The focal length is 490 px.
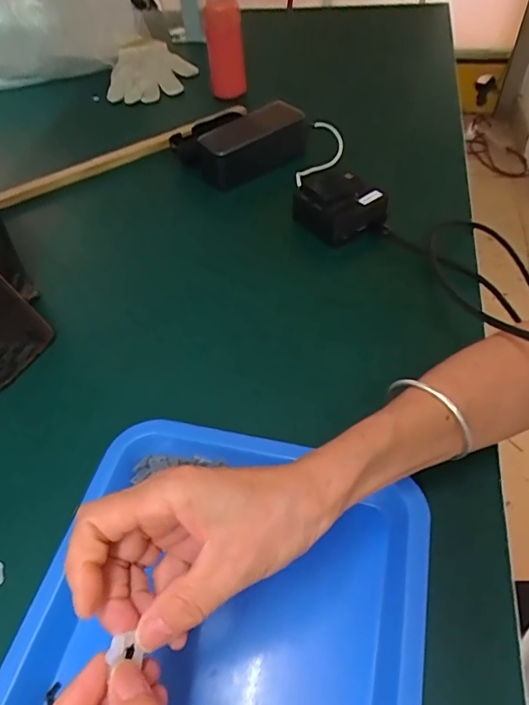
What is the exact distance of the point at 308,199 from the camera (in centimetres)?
51.2

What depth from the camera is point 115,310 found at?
27.50 inches

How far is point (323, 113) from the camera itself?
3.760 feet

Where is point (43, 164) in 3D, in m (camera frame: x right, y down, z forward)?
(-0.331, -0.281, 0.729)

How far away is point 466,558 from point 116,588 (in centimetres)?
23.9

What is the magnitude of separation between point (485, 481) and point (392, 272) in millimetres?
241

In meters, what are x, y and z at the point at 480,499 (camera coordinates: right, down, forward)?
(0.152, 0.104, 0.343)

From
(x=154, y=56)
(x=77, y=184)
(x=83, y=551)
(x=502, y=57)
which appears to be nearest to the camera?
(x=83, y=551)

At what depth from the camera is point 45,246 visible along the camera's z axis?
656mm

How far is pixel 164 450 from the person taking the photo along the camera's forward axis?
35.6 centimetres

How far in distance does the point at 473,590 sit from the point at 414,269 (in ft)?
0.97

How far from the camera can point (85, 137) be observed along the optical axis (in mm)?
735

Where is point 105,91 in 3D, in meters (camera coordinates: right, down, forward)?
(-0.252, -0.413, 0.777)

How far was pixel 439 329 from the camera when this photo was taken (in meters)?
0.55

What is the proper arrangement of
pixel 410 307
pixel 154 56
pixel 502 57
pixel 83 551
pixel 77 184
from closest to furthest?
pixel 83 551 < pixel 410 307 < pixel 77 184 < pixel 154 56 < pixel 502 57

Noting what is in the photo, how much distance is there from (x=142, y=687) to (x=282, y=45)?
3.566 feet

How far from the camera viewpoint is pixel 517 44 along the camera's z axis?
4.162ft

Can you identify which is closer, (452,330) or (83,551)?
(83,551)

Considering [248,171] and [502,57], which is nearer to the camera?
[248,171]

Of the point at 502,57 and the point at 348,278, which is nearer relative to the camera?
the point at 348,278

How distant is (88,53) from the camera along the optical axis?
0.82 m

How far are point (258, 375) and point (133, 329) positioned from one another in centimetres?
19.6

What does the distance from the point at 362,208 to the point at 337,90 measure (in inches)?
27.47
